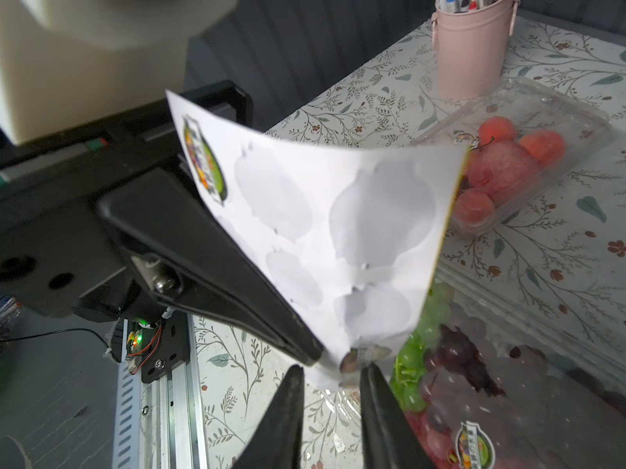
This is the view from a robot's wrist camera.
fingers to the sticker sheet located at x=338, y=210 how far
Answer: roughly 69 millimetres
